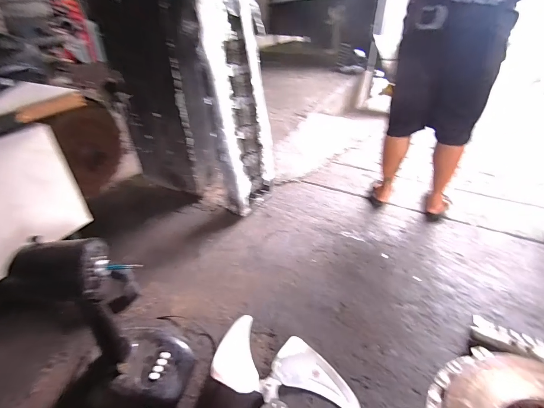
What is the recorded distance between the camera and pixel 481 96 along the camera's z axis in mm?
1144

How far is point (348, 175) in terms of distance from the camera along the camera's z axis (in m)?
1.79

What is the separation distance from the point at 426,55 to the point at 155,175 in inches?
54.60

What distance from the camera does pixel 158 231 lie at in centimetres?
122.4

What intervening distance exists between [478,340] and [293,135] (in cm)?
168.3

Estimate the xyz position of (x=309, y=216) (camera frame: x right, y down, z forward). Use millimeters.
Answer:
(180, 58, 1411)

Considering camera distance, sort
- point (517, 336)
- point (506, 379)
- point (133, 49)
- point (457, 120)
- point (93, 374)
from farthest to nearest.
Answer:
point (133, 49), point (457, 120), point (517, 336), point (93, 374), point (506, 379)

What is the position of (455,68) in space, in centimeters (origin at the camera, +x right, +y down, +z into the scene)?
(71.5, -53.0, 113.3)

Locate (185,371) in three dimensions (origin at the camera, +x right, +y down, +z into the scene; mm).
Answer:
(-235, 455, 805)

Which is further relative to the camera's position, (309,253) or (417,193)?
(417,193)

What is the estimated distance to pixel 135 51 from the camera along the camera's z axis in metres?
1.36

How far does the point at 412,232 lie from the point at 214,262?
0.87 meters

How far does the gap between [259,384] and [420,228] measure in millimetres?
962

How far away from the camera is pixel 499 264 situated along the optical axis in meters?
1.14

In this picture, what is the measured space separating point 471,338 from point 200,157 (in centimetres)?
121.6

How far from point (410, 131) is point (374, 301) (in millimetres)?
756

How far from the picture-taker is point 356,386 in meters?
0.81

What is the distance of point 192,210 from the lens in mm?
1419

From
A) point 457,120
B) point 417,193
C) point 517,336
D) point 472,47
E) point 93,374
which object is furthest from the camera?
point 417,193

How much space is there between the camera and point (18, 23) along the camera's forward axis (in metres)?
1.11

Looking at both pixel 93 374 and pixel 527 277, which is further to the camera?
pixel 527 277

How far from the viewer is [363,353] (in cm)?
88.0

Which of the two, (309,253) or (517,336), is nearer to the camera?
(517,336)
